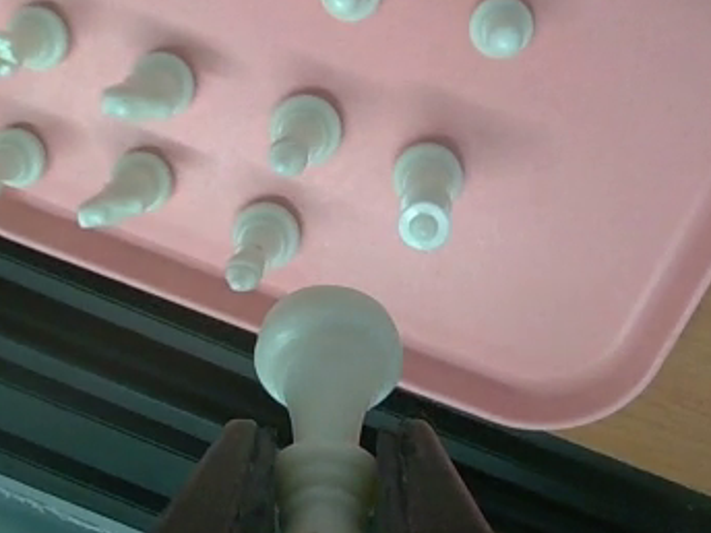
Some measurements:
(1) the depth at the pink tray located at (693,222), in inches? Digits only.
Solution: 9
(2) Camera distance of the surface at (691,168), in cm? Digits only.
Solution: 21
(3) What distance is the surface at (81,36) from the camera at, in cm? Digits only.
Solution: 22
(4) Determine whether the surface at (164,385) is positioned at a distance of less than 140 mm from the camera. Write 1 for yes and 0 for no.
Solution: 0
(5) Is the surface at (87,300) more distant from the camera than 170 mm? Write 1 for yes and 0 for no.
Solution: 1
